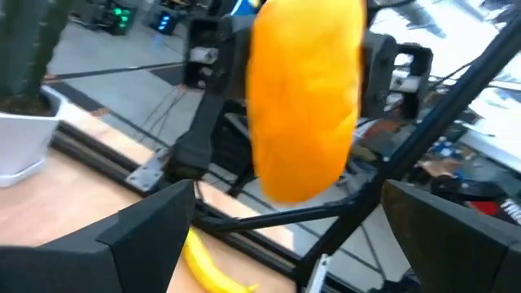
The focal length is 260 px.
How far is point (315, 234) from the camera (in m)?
2.49
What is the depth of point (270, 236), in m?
0.68
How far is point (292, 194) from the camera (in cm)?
13.6
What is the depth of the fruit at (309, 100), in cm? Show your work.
Actual size ≈ 5.3 cm
Opposite edges: (246, 97), (360, 104)
Apparent size = √((360 − 246)² + (104 − 97)²) = 114 px
Distance from the camera = focal length × actual size / apparent size = 260 × 5.3 / 114 = 12.1 cm
